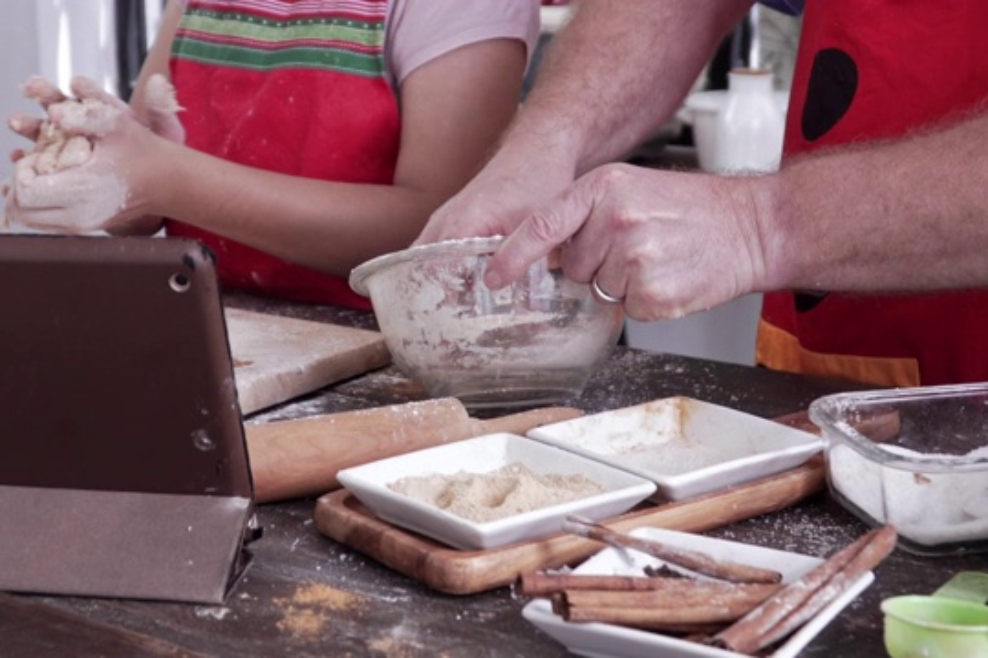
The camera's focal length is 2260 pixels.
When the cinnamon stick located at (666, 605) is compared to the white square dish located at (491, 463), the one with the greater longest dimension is the white square dish.
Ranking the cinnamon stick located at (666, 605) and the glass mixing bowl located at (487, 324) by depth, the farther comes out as the glass mixing bowl.
